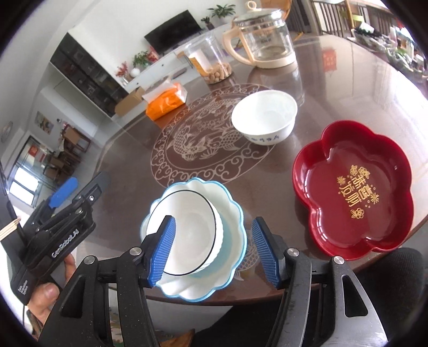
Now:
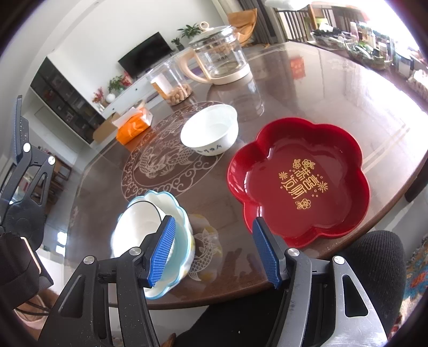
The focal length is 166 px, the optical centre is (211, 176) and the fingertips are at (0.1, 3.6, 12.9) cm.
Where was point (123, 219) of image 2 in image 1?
[158, 207]
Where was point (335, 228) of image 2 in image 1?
[382, 242]
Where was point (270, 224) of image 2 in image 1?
[327, 229]
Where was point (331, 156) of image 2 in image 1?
[383, 168]
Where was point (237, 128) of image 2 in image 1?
[294, 120]
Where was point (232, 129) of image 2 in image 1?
[293, 120]
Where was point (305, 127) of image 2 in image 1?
[365, 134]
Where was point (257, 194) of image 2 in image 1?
[316, 196]
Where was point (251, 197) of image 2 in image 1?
[311, 198]
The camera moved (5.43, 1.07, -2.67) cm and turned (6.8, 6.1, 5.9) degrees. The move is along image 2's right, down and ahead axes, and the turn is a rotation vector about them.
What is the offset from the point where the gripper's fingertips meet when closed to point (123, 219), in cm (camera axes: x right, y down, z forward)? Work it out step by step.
Same point in image 1: (158, 207)
Lens distortion: too large to triangulate
Depth ≈ 26.2 cm
Right of the camera ≈ -15.9 cm
Down from the camera ≈ 7.7 cm
From the fingertips = (right, down, depth) - fingertips = (-15.9, 7.7, 26.2) - (0.1, 3.6, 12.9) = (-16.0, 4.1, 13.3) cm
If I closed now, would that point be between the fingertips? no
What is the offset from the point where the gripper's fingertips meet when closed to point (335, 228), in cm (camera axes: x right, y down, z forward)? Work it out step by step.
Same point in image 1: (382, 242)
Lens distortion: too large to triangulate
Depth ≈ 13.9 cm
Right of the camera ≈ 13.8 cm
Down from the camera ≈ 5.7 cm
From the fingertips = (right, down, depth) - fingertips = (13.8, 5.7, 13.9) - (0.1, 3.6, 12.9) = (13.7, 2.1, 1.0) cm
If I closed now, would that point be between the fingertips? no
